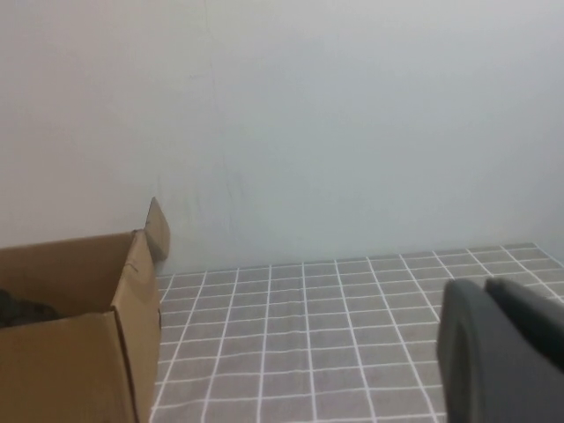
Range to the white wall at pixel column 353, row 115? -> approx. 71 cm
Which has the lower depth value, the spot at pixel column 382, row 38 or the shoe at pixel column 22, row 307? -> the shoe at pixel column 22, row 307
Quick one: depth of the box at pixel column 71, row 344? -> approx. 39 cm
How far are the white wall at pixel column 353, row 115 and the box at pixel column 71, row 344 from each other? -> approx. 46 cm
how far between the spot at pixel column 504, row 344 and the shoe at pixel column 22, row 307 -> approx. 54 cm
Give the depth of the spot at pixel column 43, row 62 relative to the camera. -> approx. 68 cm
